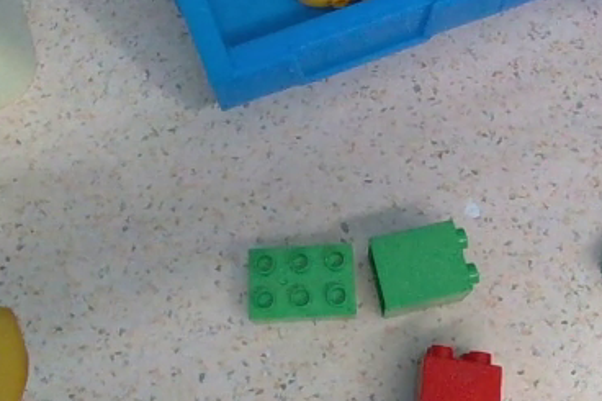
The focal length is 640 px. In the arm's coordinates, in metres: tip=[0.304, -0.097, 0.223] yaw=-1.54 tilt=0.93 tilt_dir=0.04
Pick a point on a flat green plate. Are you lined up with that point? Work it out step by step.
Flat green plate: at (298, 282)
Going straight down, the gripper lands at: (342, 395)
Error right in the image ≈ -0.020 m
Error up in the image ≈ 0.047 m
Image right, in the arm's axes = (cos(yaw), sin(yaw)) = (cos(-1.54), sin(-1.54)) = (0.031, -1.000)
Image up, in the arm's axes = (-sin(yaw), cos(yaw)) = (1.000, 0.031)
Move = error right × image right + error up × image up = -0.020 × (0.031, -1.000) + 0.047 × (1.000, 0.031) = (0.046, 0.021) m
Target = tip + move = (0.304, -0.097) + (0.046, 0.021) = (0.350, -0.076) m
Distance to move = √(0.046² + 0.021²) = 0.051 m
Lined up (within 0.02 m)? 0.051 ≥ 0.02, so no
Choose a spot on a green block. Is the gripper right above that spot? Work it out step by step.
Green block: at (424, 267)
Going straight down, the gripper lands at: (342, 395)
Error right in the image ≈ 0.036 m
Error up in the image ≈ 0.050 m
Image right, in the arm's axes = (cos(yaw), sin(yaw)) = (cos(-1.54), sin(-1.54)) = (0.031, -1.000)
Image up, in the arm's axes = (-sin(yaw), cos(yaw)) = (1.000, 0.031)
Move = error right × image right + error up × image up = 0.036 × (0.031, -1.000) + 0.050 × (1.000, 0.031) = (0.051, -0.034) m
Target = tip + move = (0.304, -0.097) + (0.051, -0.034) = (0.355, -0.131) m
Distance to move = √(0.051² + (-0.034)²) = 0.061 m
Lined up (within 0.02 m)? 0.061 ≥ 0.02, so no
